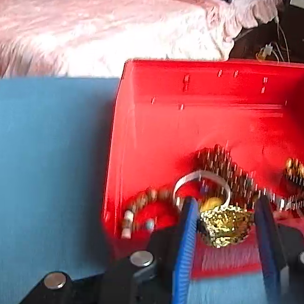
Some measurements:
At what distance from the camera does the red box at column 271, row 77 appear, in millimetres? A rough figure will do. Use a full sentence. From where the picture was taken, the red box at column 271, row 77 is about 332 mm away.
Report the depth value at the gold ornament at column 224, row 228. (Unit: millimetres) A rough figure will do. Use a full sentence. The gold ornament at column 224, row 228 has a depth from the camera of 119 mm.
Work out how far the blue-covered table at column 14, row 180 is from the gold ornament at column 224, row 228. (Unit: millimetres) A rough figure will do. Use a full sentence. The distance of the blue-covered table at column 14, row 180 from the gold ornament at column 224, row 228 is about 232 mm.
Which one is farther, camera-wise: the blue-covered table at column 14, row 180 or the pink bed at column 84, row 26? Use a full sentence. Of the pair the blue-covered table at column 14, row 180 and the pink bed at column 84, row 26, the one farther out is the pink bed.
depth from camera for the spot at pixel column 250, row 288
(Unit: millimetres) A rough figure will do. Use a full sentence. The camera is separated from the spot at pixel column 250, row 288 by 189 mm.
